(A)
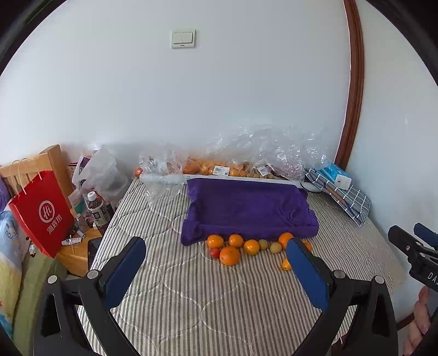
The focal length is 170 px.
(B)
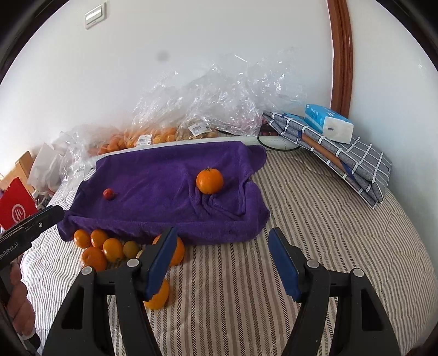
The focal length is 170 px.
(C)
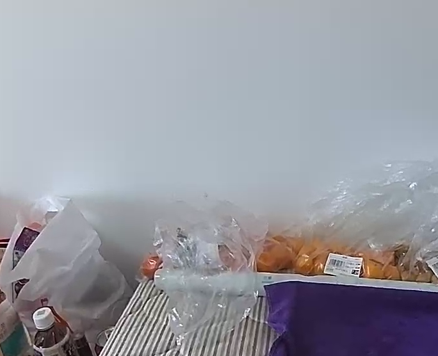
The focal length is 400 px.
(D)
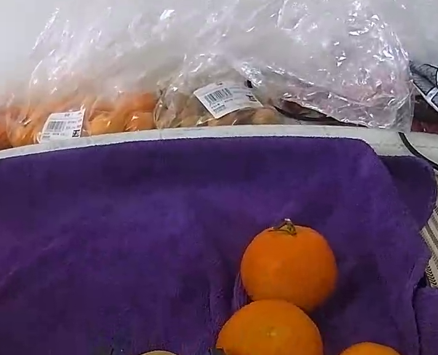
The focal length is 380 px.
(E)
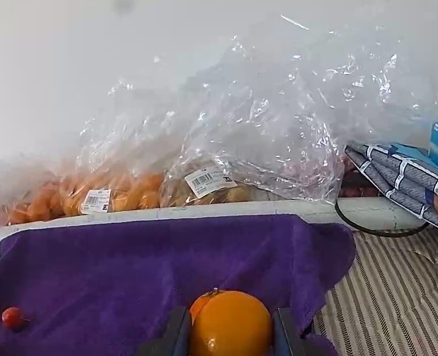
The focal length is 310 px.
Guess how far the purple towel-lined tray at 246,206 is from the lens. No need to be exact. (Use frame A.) roughly 48 centimeters
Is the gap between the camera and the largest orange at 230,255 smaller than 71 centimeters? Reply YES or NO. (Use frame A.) YES
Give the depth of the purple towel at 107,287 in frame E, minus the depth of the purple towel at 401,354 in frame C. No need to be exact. -14 centimeters
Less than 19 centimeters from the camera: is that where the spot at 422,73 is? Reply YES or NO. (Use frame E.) NO
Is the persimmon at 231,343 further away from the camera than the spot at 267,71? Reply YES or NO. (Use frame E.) NO
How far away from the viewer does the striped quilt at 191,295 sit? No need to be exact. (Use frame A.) roughly 26 centimeters
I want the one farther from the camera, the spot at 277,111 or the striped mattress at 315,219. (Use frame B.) the spot at 277,111
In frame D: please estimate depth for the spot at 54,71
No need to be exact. roughly 38 centimeters
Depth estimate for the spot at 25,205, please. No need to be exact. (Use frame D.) roughly 26 centimeters
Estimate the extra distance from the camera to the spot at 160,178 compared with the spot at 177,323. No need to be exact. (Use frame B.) roughly 18 centimeters
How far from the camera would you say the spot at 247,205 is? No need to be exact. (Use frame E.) roughly 31 centimeters
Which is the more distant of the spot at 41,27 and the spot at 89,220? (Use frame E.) the spot at 41,27
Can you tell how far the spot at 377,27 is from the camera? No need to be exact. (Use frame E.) roughly 37 centimeters
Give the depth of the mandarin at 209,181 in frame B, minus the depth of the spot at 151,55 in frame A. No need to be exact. -19 centimeters
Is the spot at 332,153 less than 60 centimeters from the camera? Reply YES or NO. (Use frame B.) YES
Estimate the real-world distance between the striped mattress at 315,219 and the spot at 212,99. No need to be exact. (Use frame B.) roughly 37 centimeters
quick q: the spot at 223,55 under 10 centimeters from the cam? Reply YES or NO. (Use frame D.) NO
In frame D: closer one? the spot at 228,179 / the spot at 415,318 the spot at 415,318
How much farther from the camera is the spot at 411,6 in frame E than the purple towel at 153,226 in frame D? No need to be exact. 13 centimeters
